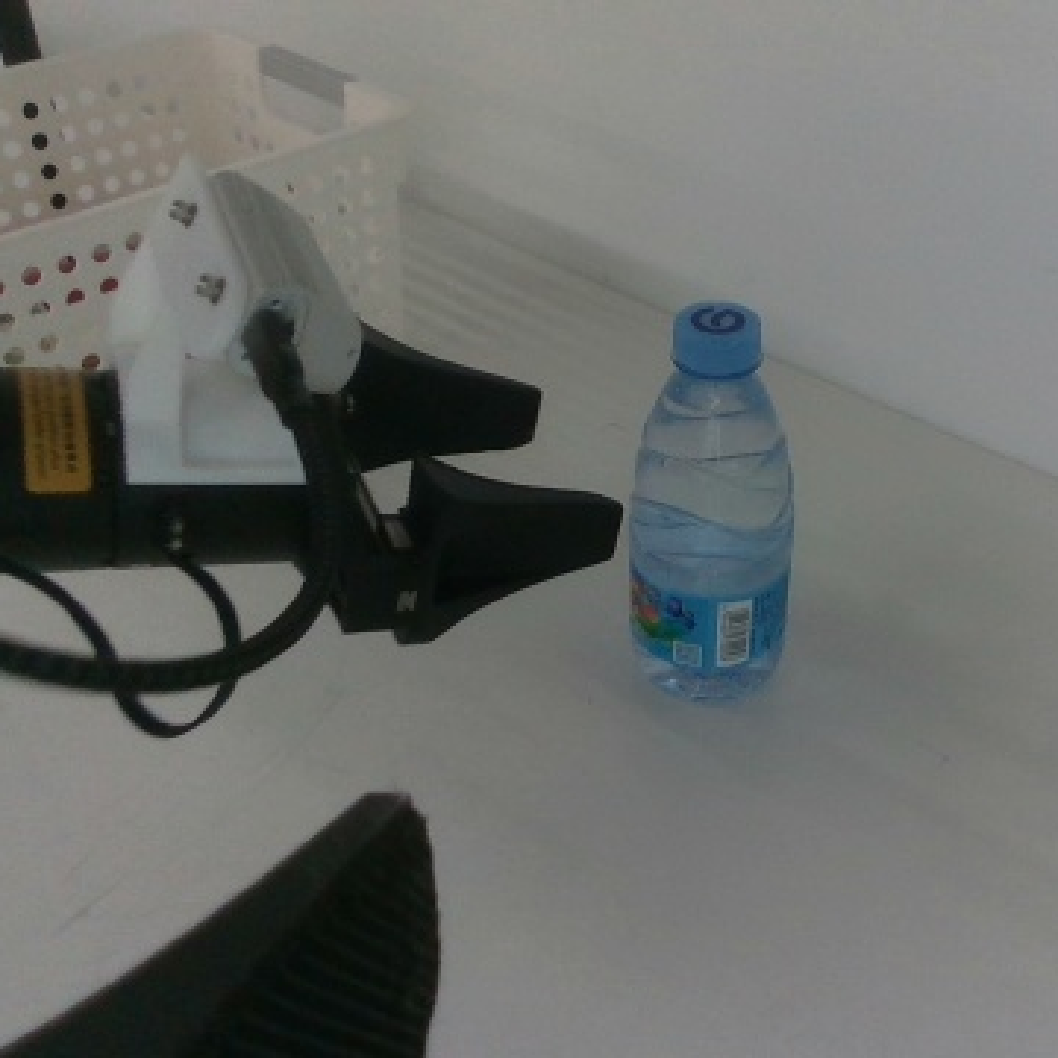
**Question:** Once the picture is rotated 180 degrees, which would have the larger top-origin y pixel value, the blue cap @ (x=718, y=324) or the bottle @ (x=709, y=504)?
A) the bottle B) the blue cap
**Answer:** B

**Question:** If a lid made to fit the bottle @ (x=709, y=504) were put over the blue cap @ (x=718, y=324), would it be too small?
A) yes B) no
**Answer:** B

